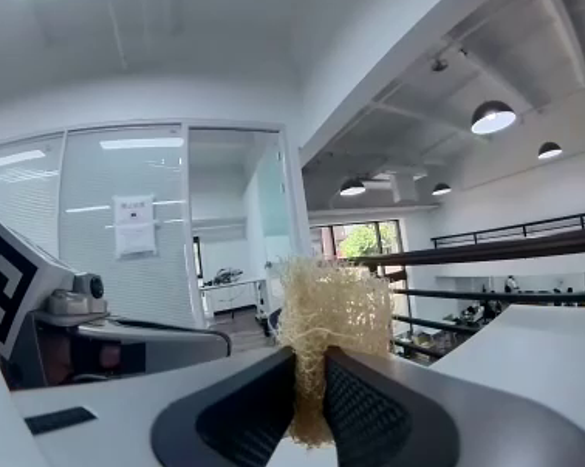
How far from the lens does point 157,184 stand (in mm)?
1891

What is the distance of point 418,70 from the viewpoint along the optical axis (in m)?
2.902

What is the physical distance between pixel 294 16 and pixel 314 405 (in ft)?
10.977

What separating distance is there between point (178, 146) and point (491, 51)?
4.557 m

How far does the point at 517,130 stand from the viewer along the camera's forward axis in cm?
384.1

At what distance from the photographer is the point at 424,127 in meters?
4.461

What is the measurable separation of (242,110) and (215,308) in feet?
12.008

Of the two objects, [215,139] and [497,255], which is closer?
[497,255]

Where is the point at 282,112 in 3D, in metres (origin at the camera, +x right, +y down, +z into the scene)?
(-0.125, -1.305, 2.362)

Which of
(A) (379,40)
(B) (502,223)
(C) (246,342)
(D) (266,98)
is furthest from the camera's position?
(B) (502,223)

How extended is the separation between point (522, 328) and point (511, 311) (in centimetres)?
15.5

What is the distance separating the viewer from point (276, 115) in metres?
2.337

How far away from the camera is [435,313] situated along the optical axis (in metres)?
6.487

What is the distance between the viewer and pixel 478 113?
188.9cm

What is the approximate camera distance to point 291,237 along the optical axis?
7.515 ft

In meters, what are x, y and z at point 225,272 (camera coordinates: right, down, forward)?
(-1.201, 0.698, 4.093)

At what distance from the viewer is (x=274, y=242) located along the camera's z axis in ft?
8.683

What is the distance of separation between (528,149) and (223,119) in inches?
250.25

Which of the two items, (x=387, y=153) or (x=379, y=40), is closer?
(x=379, y=40)

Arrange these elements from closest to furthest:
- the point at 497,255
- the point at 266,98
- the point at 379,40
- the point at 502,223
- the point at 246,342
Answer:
the point at 497,255, the point at 379,40, the point at 266,98, the point at 246,342, the point at 502,223

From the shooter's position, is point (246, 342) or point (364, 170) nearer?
point (246, 342)

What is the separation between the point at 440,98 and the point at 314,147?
3.231 m

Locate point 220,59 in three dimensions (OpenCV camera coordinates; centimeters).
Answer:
(-82.1, -189.5, 219.3)
